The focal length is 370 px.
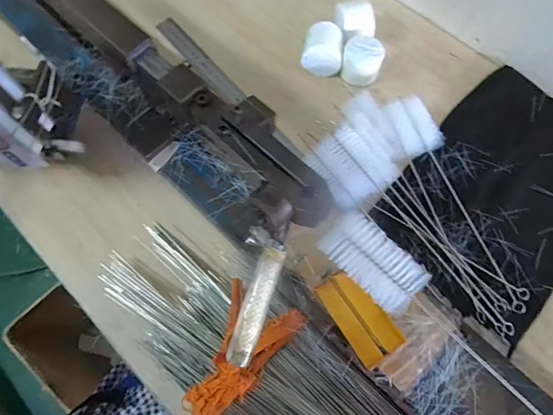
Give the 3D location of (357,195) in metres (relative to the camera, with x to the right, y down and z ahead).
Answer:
(0.088, -0.014, 0.396)

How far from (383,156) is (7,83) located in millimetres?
372

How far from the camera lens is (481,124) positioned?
0.472m

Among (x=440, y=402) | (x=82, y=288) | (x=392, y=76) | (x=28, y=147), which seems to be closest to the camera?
(x=440, y=402)

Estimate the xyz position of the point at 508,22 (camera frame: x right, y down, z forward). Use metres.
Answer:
(0.309, -0.246, 0.487)

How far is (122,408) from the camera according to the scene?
0.418m

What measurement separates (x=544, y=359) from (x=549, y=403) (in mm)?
59

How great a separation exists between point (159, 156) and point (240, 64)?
0.198 metres

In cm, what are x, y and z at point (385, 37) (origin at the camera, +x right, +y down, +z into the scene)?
(15.9, -24.9, 53.4)

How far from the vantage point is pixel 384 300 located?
0.253 meters

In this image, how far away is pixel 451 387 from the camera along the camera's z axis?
32.9cm

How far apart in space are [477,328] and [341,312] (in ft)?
0.494

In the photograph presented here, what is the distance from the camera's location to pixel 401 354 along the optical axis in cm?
33.0

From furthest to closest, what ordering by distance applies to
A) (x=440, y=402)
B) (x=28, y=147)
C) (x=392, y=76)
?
(x=392, y=76), (x=28, y=147), (x=440, y=402)

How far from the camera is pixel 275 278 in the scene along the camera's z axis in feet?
0.871

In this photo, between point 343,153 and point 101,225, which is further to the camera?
point 101,225

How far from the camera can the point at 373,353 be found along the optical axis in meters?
0.330

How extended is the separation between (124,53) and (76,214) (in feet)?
0.704

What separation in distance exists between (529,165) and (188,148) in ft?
1.351

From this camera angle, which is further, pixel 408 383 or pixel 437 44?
pixel 437 44

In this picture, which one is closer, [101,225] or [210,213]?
[210,213]

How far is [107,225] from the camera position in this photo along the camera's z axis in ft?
1.430

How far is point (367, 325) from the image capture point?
339 millimetres
